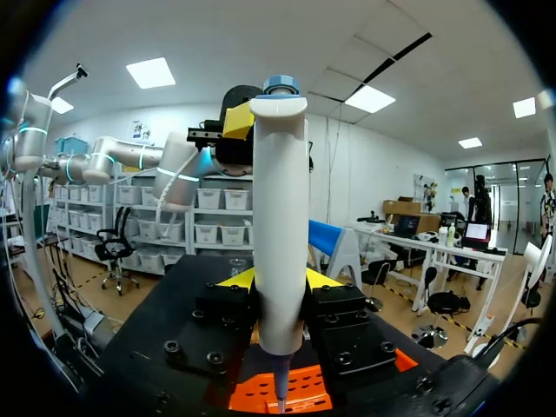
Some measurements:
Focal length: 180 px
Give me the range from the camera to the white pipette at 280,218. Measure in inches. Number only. 3.2
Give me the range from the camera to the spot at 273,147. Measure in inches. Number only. 3.0
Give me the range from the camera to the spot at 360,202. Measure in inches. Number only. 122.3
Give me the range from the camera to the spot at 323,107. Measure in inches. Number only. 104.3
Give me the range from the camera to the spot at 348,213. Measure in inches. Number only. 119.7
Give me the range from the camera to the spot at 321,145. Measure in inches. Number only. 115.5
